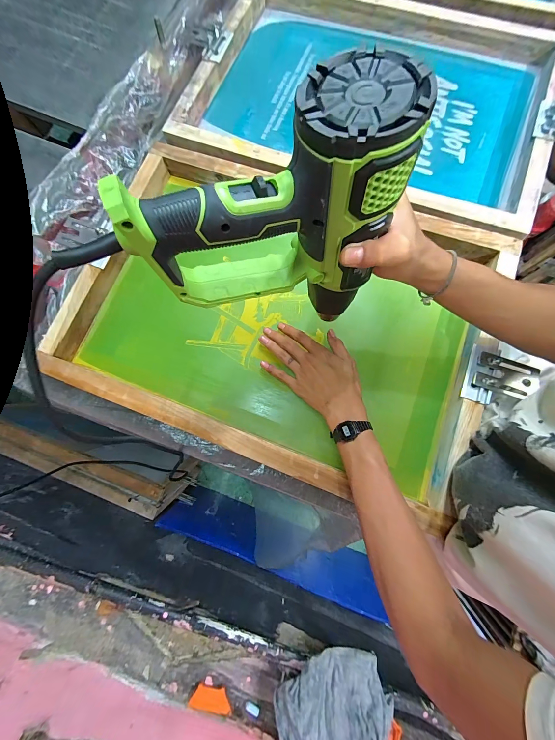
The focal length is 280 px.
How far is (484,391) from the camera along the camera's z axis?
38.3 cm

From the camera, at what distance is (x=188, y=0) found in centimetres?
58.7

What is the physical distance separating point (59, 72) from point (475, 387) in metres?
0.986

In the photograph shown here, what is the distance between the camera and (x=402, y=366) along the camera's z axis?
44.2cm

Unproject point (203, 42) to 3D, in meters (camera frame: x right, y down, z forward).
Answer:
(-0.145, -0.640, 0.539)

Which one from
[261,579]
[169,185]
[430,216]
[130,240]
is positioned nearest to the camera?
[130,240]

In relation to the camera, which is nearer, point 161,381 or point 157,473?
point 161,381

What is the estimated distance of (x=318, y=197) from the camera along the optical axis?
0.591ft

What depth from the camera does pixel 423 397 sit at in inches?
17.05

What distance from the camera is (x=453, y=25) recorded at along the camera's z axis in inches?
21.46

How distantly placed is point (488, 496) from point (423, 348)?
0.785ft

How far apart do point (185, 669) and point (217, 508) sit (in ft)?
1.735

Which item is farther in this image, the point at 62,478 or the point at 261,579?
the point at 62,478

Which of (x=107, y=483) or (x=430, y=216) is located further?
(x=107, y=483)

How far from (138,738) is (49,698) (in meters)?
0.144

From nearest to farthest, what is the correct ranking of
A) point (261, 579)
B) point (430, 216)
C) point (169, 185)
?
point (430, 216), point (169, 185), point (261, 579)

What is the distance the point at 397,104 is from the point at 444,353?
36.9 centimetres

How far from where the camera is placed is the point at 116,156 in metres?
0.526

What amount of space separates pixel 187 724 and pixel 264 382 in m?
0.574

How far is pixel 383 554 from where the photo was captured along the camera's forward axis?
28.0cm

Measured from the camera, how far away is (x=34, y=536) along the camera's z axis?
550 mm

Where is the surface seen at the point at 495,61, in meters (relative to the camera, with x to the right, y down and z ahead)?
(0.433, -0.613, 0.548)

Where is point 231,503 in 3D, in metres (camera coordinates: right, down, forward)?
(-0.188, 0.546, 1.129)
